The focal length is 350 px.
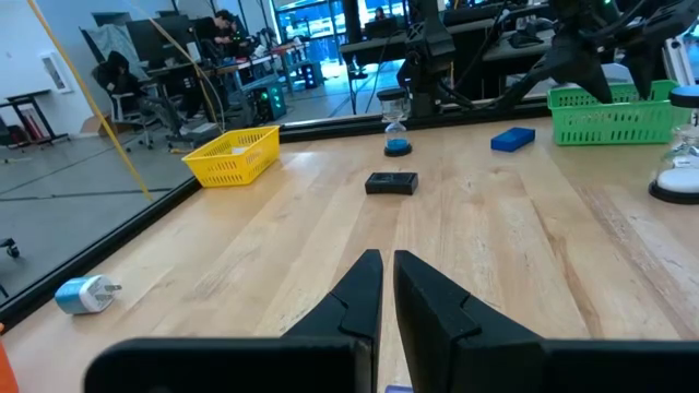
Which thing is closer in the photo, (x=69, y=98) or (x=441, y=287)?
(x=441, y=287)

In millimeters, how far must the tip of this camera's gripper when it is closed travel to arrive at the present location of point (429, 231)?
253

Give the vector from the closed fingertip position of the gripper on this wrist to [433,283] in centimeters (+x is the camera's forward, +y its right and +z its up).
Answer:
(-2.9, 0.8, 0.0)

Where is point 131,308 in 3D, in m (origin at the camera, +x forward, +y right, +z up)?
(0.326, -0.205, -0.101)

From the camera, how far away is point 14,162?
5.176 meters

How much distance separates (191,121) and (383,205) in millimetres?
4162

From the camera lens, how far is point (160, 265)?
1.270 feet

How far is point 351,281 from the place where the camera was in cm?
8.2

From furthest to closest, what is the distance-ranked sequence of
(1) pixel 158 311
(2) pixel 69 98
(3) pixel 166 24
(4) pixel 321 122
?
(2) pixel 69 98, (3) pixel 166 24, (4) pixel 321 122, (1) pixel 158 311

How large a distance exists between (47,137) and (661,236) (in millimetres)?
6921

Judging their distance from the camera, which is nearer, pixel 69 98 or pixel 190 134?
pixel 190 134

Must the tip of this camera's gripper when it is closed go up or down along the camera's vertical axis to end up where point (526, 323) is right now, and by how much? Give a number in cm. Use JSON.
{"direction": "down", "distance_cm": 6.3}

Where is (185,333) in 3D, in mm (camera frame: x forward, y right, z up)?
(285, -136, -108)

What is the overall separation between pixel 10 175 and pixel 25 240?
2908mm

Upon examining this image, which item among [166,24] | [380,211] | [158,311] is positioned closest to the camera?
[158,311]

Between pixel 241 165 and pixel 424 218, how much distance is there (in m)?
0.304

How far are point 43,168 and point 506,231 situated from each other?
6.076 meters

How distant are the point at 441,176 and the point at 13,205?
4618 mm

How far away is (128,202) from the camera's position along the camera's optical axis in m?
3.019

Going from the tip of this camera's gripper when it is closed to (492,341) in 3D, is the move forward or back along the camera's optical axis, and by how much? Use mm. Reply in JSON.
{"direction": "back", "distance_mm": 53}

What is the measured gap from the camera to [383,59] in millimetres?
1033

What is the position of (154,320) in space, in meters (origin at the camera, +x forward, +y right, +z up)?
(0.306, -0.172, -0.105)

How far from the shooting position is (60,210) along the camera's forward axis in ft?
10.358

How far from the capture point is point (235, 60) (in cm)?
377.3

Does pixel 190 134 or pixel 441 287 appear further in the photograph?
pixel 190 134

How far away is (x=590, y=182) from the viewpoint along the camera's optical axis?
1.252ft

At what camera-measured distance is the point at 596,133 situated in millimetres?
457
